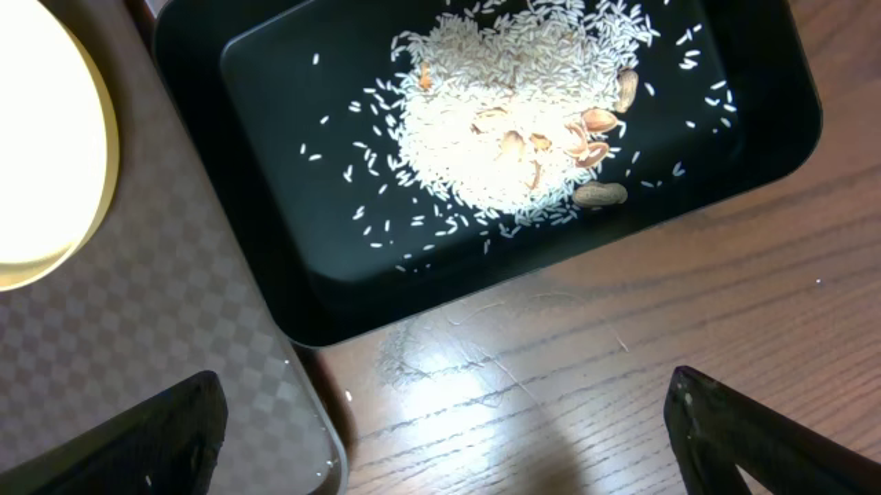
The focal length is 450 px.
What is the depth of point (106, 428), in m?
0.069
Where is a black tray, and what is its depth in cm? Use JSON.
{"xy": [262, 124], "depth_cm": 25.6}
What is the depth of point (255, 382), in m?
0.284
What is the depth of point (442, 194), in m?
0.252
